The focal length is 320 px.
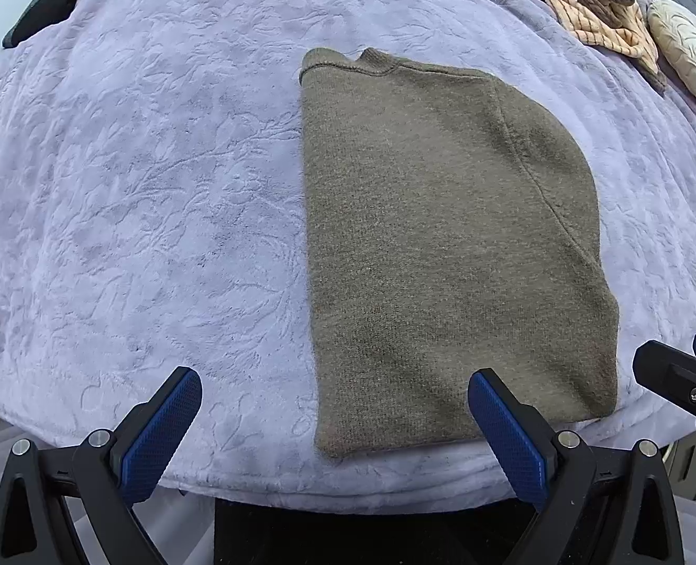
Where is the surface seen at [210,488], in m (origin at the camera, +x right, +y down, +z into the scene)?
(-0.086, 0.132, 0.163)

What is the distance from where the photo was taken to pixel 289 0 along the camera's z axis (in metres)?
0.249

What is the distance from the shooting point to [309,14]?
248 millimetres

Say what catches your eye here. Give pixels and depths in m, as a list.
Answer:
- olive-brown knit sweater (447, 245): 0.181 m
- lilac bedspread (132, 191): 0.203 m

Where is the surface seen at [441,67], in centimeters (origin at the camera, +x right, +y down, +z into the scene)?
(7.9, -17.6, 21.7)

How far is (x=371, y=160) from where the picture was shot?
0.630 feet

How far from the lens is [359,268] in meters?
0.176

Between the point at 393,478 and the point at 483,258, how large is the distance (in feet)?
0.473

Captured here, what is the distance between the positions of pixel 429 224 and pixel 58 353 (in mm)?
279

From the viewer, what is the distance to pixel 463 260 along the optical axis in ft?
0.586

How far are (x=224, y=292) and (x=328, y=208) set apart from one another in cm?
8.2

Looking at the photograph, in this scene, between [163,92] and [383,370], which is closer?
[383,370]

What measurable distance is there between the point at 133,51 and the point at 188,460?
1.302 feet

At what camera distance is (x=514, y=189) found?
0.627 ft

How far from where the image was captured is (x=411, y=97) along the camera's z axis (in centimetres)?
21.0

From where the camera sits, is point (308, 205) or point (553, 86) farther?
point (553, 86)

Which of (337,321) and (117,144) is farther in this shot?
(117,144)

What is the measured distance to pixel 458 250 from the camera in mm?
180
